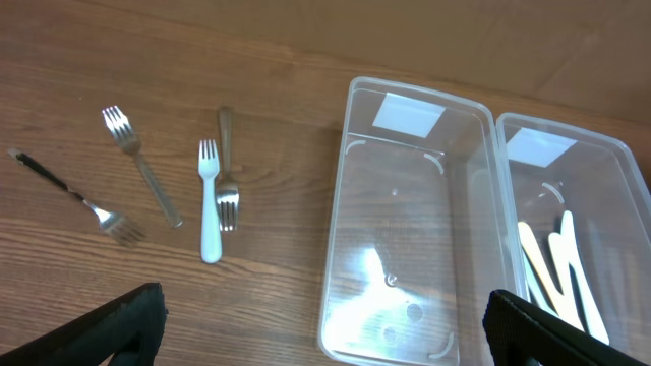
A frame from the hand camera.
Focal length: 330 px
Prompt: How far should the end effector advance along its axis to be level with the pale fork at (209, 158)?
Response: Around 32.3 cm forward.

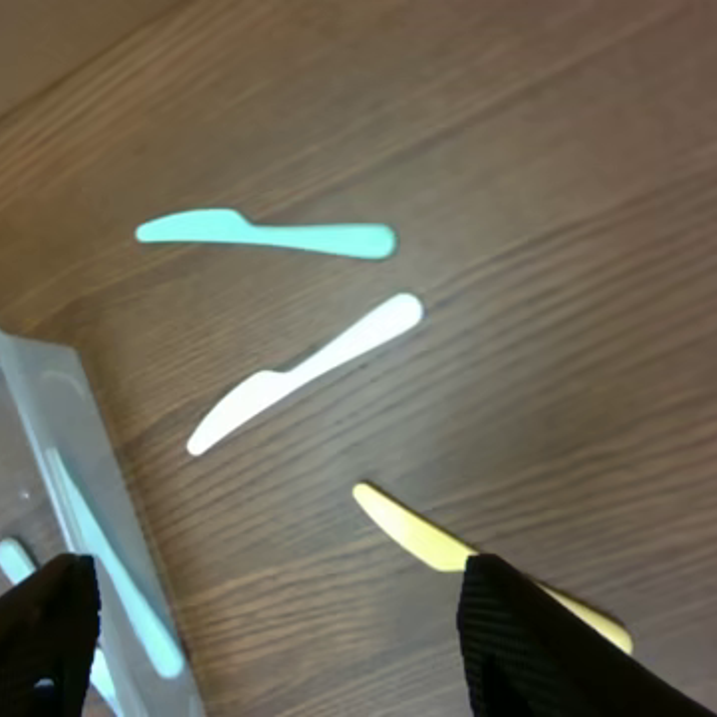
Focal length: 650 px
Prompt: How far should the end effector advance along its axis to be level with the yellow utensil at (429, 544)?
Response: Around 23.7 cm forward.

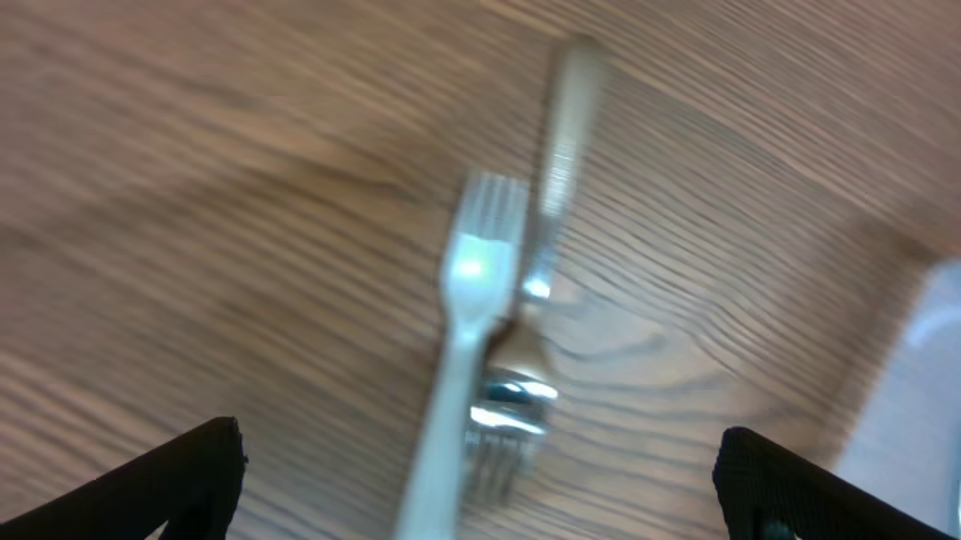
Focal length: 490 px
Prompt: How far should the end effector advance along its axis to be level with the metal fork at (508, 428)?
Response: Around 7.2 cm forward.

